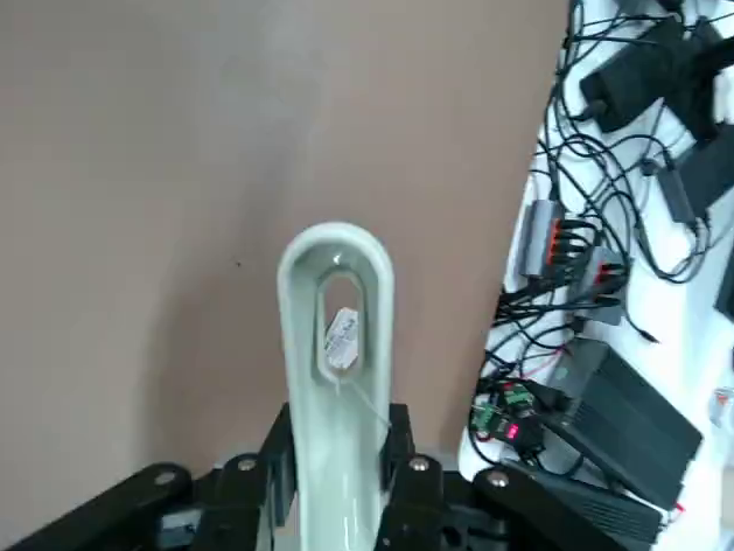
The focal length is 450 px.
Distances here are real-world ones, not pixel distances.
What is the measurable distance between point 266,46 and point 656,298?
23.91 inches

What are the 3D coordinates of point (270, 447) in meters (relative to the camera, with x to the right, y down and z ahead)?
(-0.026, 0.046, 0.119)

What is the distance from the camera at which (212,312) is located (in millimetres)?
410

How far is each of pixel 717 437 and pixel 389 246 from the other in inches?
24.93

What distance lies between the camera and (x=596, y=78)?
0.569m

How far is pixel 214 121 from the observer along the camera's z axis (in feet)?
1.344

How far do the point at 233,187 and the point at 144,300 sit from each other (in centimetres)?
12.7

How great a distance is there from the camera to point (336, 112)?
454mm

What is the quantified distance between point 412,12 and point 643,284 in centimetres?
47.5

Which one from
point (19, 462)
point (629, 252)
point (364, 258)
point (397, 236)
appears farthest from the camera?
point (629, 252)

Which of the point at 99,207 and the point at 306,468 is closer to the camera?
the point at 306,468

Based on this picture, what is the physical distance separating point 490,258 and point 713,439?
507 mm

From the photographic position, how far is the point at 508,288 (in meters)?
0.538

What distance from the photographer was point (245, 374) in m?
0.422

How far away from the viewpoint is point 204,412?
1.338 feet

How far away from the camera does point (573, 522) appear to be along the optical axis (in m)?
0.087

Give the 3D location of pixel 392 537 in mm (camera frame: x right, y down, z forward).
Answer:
(4, 45, 76)

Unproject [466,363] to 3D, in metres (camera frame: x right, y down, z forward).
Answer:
(0.114, 0.101, 0.517)

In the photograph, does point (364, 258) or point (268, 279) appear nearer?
point (364, 258)

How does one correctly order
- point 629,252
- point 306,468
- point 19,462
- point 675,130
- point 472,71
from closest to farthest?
point 306,468 → point 19,462 → point 472,71 → point 629,252 → point 675,130

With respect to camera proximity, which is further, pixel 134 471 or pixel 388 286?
pixel 134 471

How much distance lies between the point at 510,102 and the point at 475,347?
0.293 metres

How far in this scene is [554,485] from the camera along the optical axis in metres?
0.518
